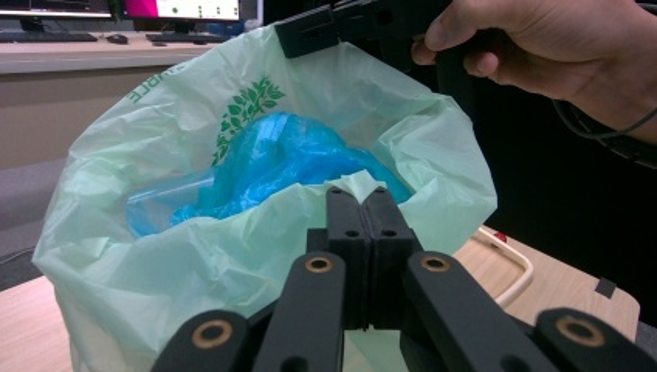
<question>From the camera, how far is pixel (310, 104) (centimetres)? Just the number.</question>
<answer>23.4</answer>
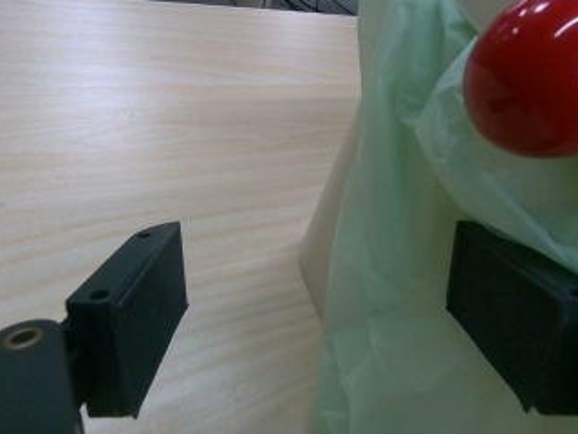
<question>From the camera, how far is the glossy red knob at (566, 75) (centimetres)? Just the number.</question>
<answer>7.3</answer>
